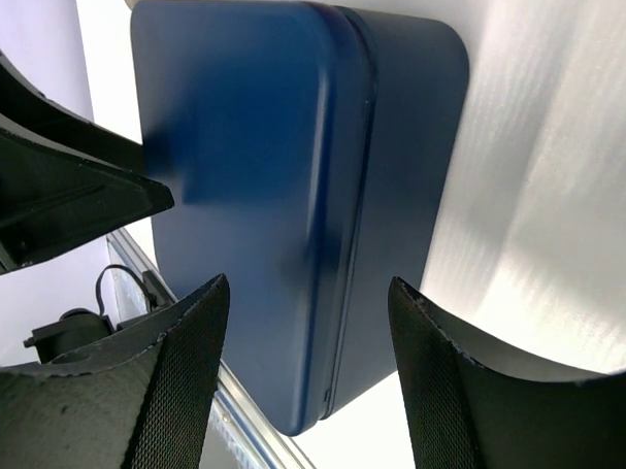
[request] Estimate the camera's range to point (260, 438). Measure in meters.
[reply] That's 0.395 meters.
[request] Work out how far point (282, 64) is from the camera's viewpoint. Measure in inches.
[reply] Estimated at 5.0 inches.
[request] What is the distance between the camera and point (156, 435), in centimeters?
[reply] 8.2 centimeters.
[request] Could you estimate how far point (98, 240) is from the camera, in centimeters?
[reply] About 72.6 centimeters.
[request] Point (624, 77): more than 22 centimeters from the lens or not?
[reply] no
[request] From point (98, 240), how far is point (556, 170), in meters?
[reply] 0.755 meters or so.
